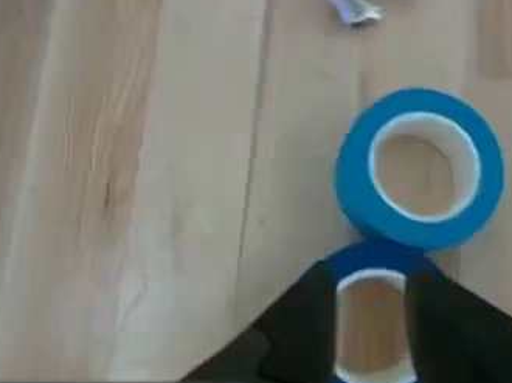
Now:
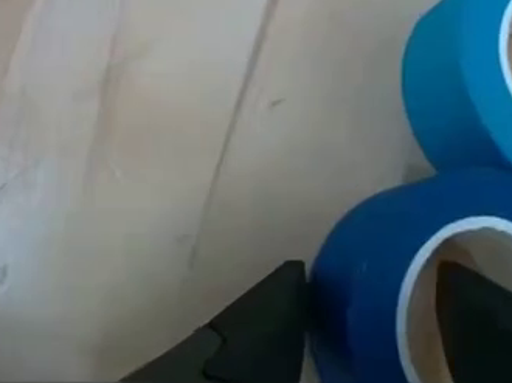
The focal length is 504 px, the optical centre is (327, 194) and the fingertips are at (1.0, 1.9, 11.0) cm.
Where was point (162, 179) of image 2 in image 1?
[211, 275]
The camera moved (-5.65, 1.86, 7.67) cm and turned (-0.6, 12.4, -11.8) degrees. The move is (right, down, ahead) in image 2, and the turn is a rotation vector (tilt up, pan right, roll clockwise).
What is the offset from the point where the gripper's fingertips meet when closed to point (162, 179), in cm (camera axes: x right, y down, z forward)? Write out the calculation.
Match in image 1: (211, 275)
Lens distortion: small
Corrected for the turn = (211, 275) rotated by (0.6, -12.4, 11.8) degrees = (74, 237)
Disparity in x = 74 - 162 = -88 px
Pixels from centre = 74 - 327 = -253 px
Depth = (focal length · move right - pixels from centre · move ahead) / disparity = (504 · (-5.65) - (-253) · 7.67) / (-88) = (-2847.6 - (-1940.51)) / (-88) = -907.09 / (-88) = 10.3 cm
Right of the camera = (x - centre x) · depth / focal length = (162 - 327) · 10.3 / 504 = -3.4 cm
Down from the camera = (y - centre y) · depth / focal length = (179 - 194) · 10.3 / 504 = -0.3 cm
From the fingertips = (right, down, depth) - fingertips = (-3.4, -0.3, 10.3) - (1.0, 1.9, 11.0) = (-4.4, -2.2, -0.7) cm
Would closing now pinch that exact spot? no
